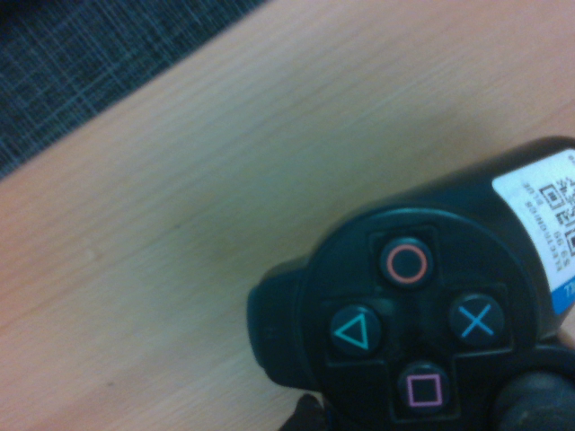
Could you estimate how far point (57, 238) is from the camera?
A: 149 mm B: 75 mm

A: 149 mm

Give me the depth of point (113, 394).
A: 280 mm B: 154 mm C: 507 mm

B: 154 mm

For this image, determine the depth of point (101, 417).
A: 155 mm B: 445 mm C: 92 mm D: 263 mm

A: 155 mm

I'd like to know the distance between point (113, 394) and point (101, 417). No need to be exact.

8 mm

